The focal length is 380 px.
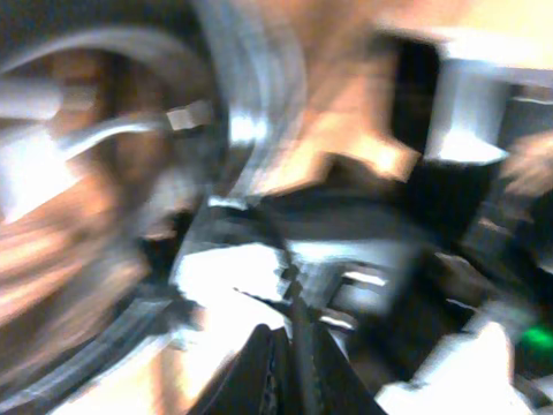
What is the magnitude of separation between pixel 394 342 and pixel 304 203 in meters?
0.060

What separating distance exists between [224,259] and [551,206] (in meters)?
0.154

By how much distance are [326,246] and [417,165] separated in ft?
0.221

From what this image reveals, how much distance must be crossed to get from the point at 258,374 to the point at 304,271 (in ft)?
0.182

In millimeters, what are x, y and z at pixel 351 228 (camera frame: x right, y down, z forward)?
(25, 7, 123)

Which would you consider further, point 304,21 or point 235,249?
point 304,21

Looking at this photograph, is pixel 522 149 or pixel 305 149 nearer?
pixel 522 149

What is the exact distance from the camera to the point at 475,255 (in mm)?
134

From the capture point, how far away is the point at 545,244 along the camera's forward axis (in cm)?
16.9

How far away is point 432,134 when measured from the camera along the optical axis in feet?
0.435

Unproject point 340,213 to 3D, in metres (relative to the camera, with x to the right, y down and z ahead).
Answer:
(0.022, 0.002, 0.130)

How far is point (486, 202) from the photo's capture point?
0.135 meters

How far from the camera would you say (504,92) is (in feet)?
0.358

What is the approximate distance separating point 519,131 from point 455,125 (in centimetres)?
1.9

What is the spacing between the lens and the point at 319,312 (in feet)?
0.435

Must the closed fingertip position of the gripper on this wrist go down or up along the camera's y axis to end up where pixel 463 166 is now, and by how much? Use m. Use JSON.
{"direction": "up", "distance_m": 0.049}

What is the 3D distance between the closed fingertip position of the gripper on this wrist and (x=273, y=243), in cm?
3.0

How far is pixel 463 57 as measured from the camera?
0.114 meters

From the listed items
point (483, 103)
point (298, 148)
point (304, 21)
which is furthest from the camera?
point (298, 148)

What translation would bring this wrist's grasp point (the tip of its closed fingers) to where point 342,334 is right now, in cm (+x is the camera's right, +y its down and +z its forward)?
(2.2, 1.2, 3.9)

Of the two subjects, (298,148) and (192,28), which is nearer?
(192,28)

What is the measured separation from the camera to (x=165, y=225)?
0.120 meters

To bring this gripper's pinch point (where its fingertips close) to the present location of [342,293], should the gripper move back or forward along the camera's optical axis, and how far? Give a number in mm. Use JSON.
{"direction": "forward", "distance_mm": 35}

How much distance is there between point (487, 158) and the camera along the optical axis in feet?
0.403

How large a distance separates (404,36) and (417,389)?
0.125 metres

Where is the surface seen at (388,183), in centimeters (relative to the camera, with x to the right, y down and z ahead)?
(4.9, -1.0, 16.3)

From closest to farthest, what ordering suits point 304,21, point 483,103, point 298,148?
point 483,103, point 304,21, point 298,148
